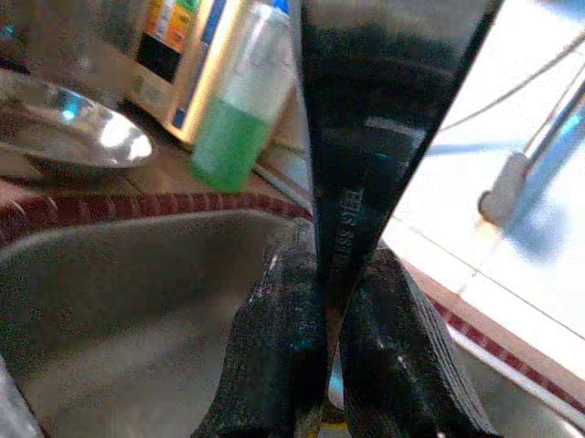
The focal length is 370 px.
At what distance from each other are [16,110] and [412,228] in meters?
0.409

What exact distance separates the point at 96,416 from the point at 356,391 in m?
0.293

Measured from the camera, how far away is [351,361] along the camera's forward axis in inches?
2.49

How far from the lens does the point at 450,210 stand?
0.424m

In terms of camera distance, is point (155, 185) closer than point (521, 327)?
Yes

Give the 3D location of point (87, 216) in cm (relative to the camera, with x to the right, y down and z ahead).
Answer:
(-13.4, 0.2, 23.9)

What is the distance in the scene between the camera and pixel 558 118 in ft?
1.119

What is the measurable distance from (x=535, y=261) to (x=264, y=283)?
420 mm

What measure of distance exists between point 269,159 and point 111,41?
0.238 m

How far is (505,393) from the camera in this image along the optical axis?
32.2 cm

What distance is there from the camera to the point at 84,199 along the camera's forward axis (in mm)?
241

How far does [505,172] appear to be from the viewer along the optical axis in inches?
13.23

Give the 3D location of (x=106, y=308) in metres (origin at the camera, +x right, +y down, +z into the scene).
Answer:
(-0.146, 0.075, 0.288)

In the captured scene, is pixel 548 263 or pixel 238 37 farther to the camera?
pixel 548 263

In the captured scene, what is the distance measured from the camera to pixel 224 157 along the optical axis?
0.354 metres

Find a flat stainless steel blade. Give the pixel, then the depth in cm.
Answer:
(375, 118), 5.3 cm

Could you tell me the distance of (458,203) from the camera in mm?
420

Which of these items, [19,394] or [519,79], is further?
[519,79]
